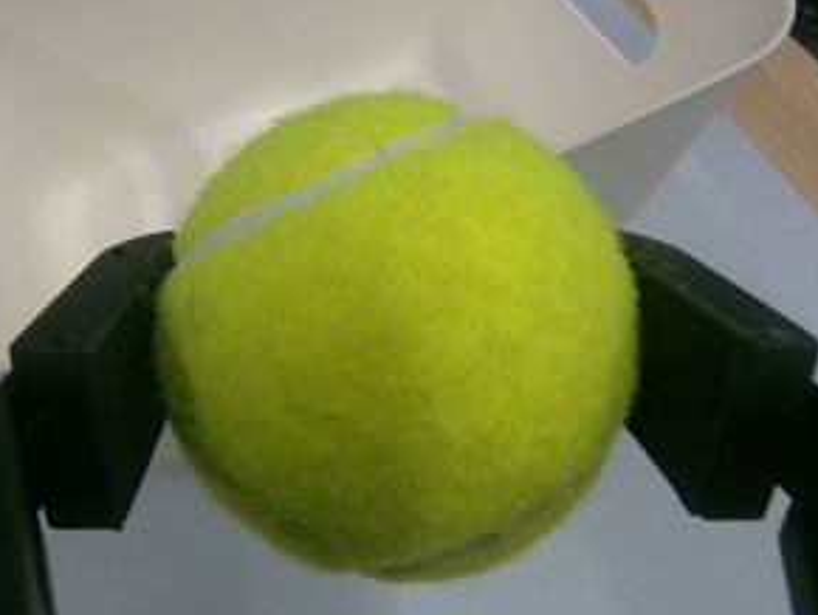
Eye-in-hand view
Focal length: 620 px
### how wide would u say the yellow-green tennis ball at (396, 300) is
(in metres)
about 0.064 metres

